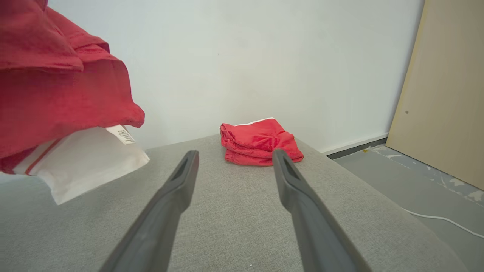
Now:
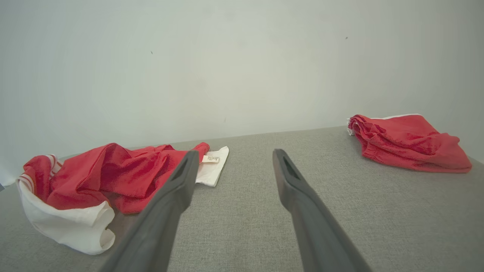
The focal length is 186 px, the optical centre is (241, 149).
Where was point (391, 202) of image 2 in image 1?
[237, 199]
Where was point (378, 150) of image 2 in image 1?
[234, 154]
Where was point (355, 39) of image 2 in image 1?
[224, 54]
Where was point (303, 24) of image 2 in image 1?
[173, 37]
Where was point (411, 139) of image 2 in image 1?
[258, 141]
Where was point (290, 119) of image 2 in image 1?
[179, 129]
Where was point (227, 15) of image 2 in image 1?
[85, 22]
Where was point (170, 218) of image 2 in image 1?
on the gripper
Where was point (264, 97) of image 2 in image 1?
[146, 109]
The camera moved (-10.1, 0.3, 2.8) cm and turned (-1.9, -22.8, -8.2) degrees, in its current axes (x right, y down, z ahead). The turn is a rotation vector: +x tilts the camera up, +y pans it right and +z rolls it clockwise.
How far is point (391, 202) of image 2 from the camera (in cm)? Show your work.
Same point in image 1: (237, 199)
Lens distortion: small
Corrected for the turn = (237, 199) rotated by (1.9, 22.8, 8.2) degrees = (307, 200)
Shift in x = 307 − 391 = -84 px
Pixels from centre = 307 − 241 = 66 px
Depth = (focal length × move right − pixels from centre × move ahead) ÷ shift = (186 × (-10.1) − 66 × 2.8) ÷ (-84) = (-1878.6 − 184.8) ÷ (-84) = -2063.4 ÷ (-84) = 24.6 cm
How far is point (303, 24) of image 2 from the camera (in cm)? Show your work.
Same point in image 1: (173, 37)
Lens distortion: small
Corrected for the turn = (173, 37) rotated by (1.9, 22.8, 8.2) degrees = (265, 31)
Shift in x = 265 − 303 = -38 px
Pixels from centre = 265 − 241 = 24 px
Depth = (focal length × move right − pixels from centre × move ahead) ÷ shift = (186 × (-10.1) − 24 × 2.8) ÷ (-38) = (-1878.6 − 67.2) ÷ (-38) = -1945.8 ÷ (-38) = 51.2 cm
